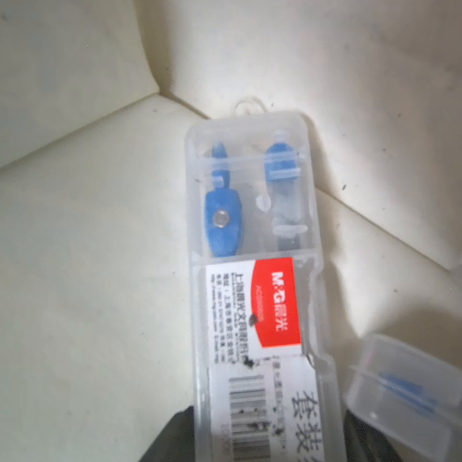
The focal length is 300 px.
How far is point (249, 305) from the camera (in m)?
0.09
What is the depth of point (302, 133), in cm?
10.4
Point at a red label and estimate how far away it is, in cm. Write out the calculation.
Pixel: (272, 288)
Edge pixels: (252, 305), (296, 300)
Apparent span = √((296 - 252)² + (305 - 300)²) = 44 px
Real span ≈ 1.3 cm
Distance from the camera = focal length · real span / apparent span = 300 · 1.3 / 44 = 8.9 cm
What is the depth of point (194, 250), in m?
0.10
